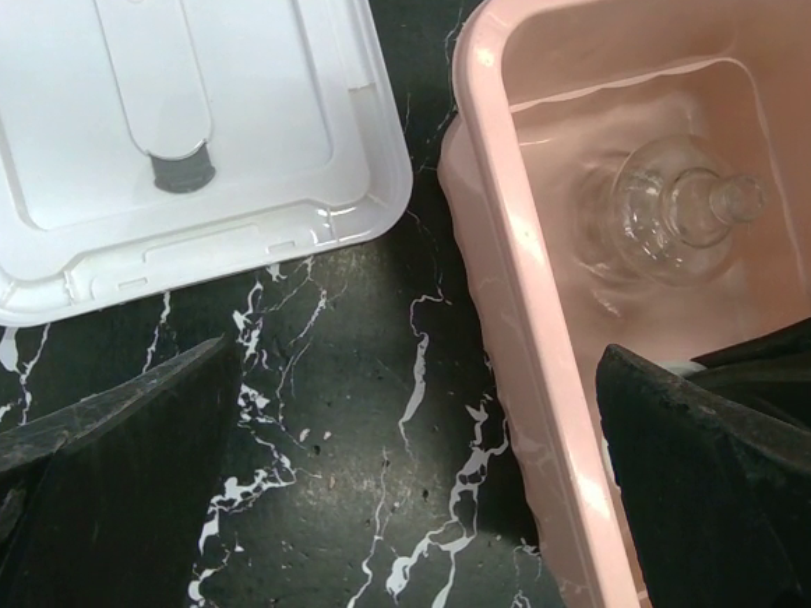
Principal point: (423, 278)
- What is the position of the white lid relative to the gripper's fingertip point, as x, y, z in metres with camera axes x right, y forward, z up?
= (-0.160, 0.139, 0.126)
